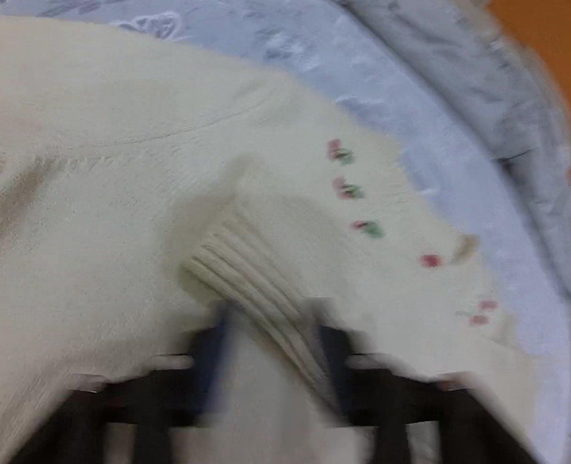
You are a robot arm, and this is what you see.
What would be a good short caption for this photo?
Gripper reaching toward a cream knit garment
Distance from the surface at (505, 357) to the point located at (80, 230)? No need to be exact. Answer in a sentence.
Taking depth into account, the point located at (80, 230) and the surface at (505, 357) are 44 centimeters apart.
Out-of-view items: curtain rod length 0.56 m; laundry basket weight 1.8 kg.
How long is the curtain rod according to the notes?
0.56 m
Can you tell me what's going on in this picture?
A cream knitted garment with small red and green decorations lies on a pale, shiny patterned fabric, with a ribbed edge folded across it. Two dark, blurry gripper fingers reach in from the bottom of the view. A patch of orange-brown shows in the top right corner.
